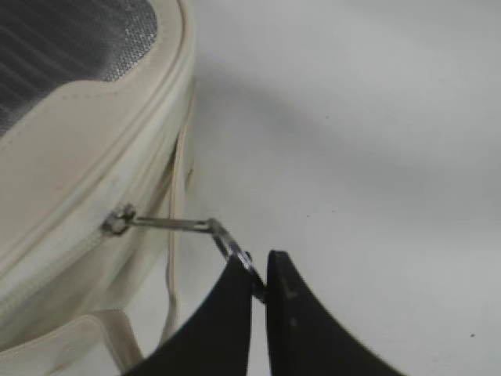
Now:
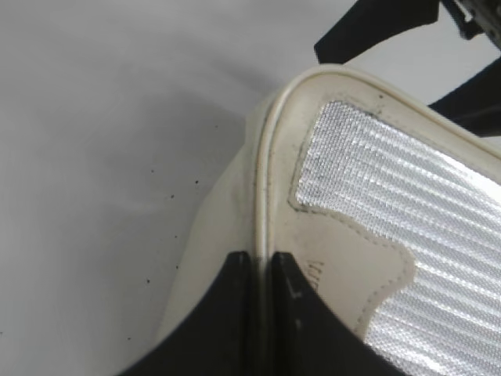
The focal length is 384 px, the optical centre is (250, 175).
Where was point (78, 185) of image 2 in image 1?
out of view
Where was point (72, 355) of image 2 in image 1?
out of view
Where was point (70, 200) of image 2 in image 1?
out of view
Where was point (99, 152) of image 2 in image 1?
out of view
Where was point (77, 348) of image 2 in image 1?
out of view
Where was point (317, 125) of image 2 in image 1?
out of view
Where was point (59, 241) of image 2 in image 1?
out of view
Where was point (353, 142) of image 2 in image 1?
out of view
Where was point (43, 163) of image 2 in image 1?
out of view
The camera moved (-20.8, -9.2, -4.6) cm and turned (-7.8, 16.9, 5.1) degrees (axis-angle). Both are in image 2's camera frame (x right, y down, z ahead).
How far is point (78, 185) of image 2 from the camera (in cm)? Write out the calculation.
Match in image 1: out of view, so can't triangulate
Estimated depth: about 26.1 cm
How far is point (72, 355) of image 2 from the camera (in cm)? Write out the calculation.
Match in image 1: out of view, so can't triangulate
Estimated depth: about 22.7 cm
